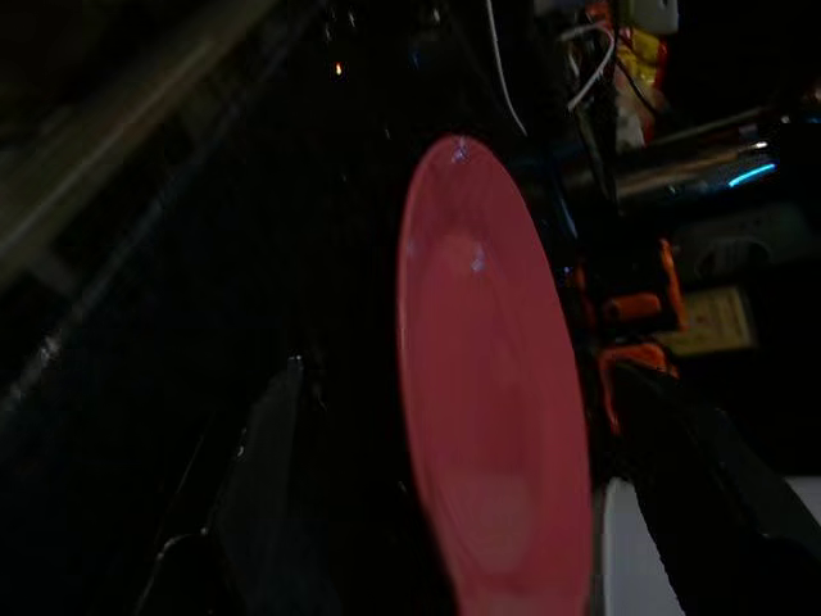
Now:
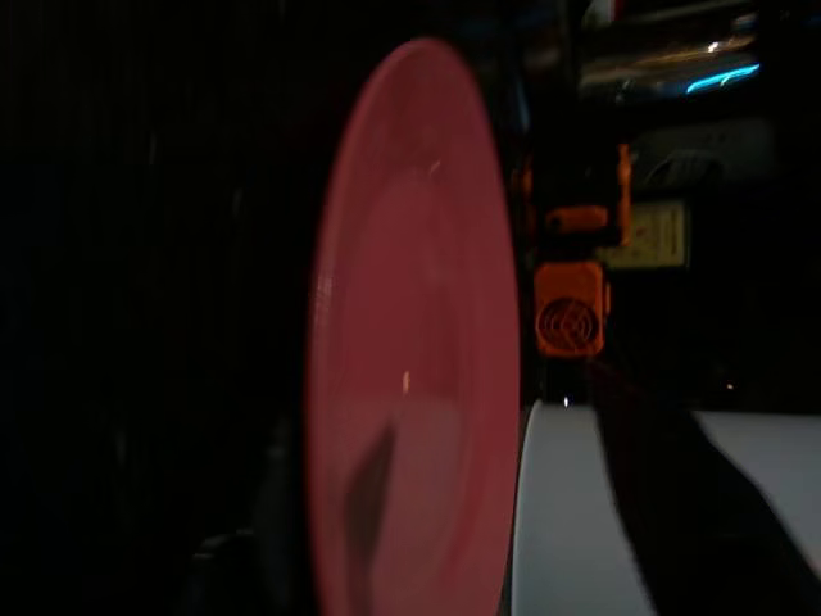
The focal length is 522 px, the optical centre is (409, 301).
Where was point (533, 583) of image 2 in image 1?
out of view
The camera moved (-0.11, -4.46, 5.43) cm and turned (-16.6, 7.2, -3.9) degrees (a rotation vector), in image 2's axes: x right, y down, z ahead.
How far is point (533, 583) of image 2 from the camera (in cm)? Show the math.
In image 1: out of view, so can't triangulate
Estimated depth: about 27.5 cm
